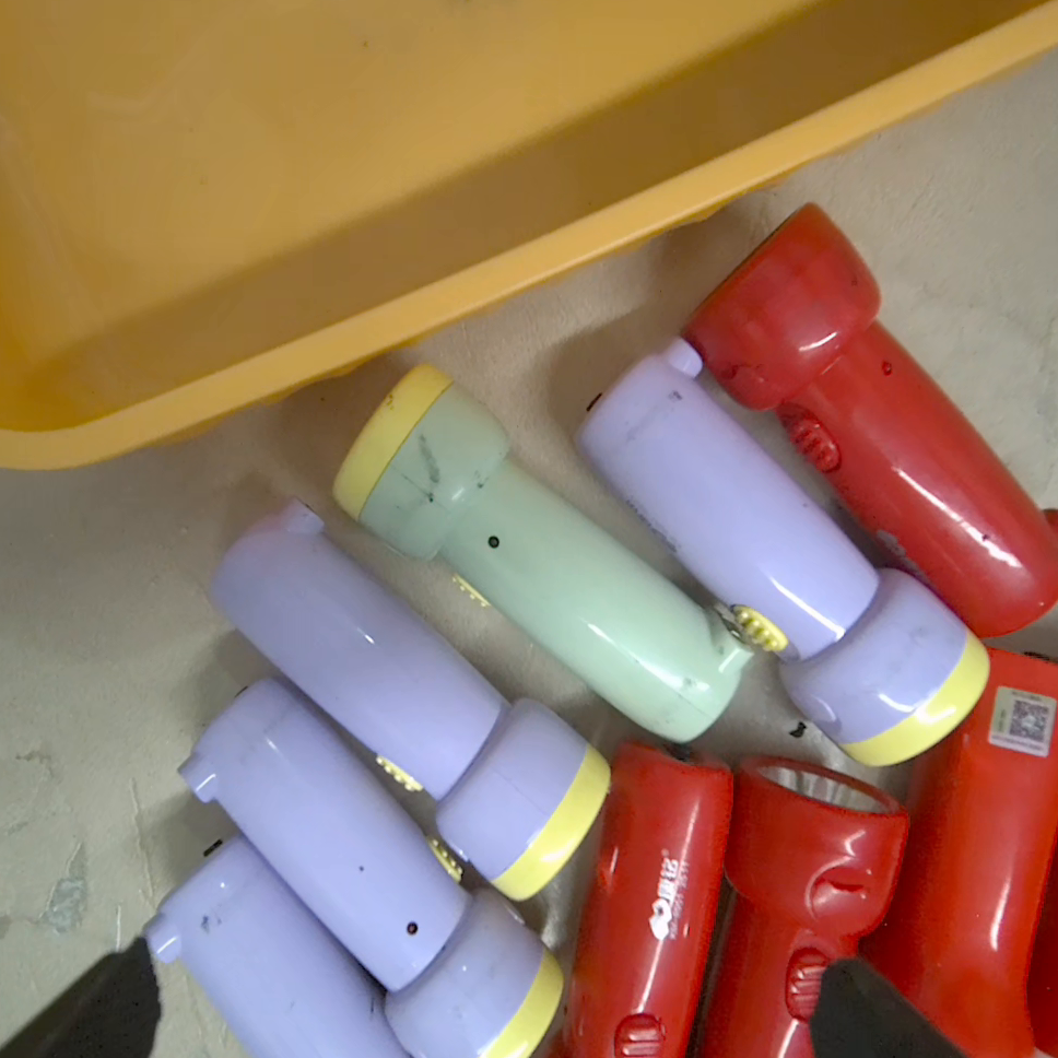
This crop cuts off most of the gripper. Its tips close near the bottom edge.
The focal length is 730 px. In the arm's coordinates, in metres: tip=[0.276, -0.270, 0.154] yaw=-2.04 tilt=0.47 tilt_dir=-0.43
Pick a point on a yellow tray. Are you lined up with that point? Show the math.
Yellow tray: pixel (133, 183)
Going straight down, the gripper lands at: (501, 793)
Gap right in the image: about -0.110 m
Gap up in the image: about 0.165 m
Image right, in the arm's axes = (cos(yaw), sin(yaw)) = (cos(-2.04), sin(-2.04)) = (-0.452, -0.892)
Image up, in the arm's axes = (-sin(yaw), cos(yaw)) = (0.892, -0.452)
Move = gap right * image right + gap up * image up = -0.110 * (-0.452, -0.892) + 0.165 * (0.892, -0.452) = (0.197, 0.024) m
New position = tip + move = (0.276, -0.270) + (0.197, 0.024) = (0.473, -0.246) m
Distance to move = sqrt(0.197^2 + 0.024^2) = 0.198 m
Lined up (within 0.02 m)? 0.198 >= 0.02, so no
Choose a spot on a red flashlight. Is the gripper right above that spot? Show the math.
Red flashlight: pixel (789, 338)
Going straight down, the gripper lands at: (501, 793)
Gap right in the image: about 0.075 m
Gap up in the image: about 0.110 m
Image right, in the arm's axes = (cos(yaw), sin(yaw)) = (cos(-2.04), sin(-2.04)) = (-0.452, -0.892)
Image up, in the arm's axes = (-sin(yaw), cos(yaw)) = (0.892, -0.452)
Move = gap right * image right + gap up * image up = 0.075 * (-0.452, -0.892) + 0.110 * (0.892, -0.452) = (0.064, -0.117) m
New position = tip + move = (0.276, -0.270) + (0.064, -0.117) = (0.340, -0.387) m
Distance to move = sqrt(0.064^2 + (-0.117)^2) = 0.133 m
Lined up (within 0.02 m)? 0.133 >= 0.02, so no
